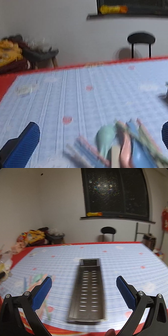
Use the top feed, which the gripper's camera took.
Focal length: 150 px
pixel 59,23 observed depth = 126.7 cm
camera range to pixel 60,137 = 31.6 cm
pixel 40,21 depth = 124.4 cm
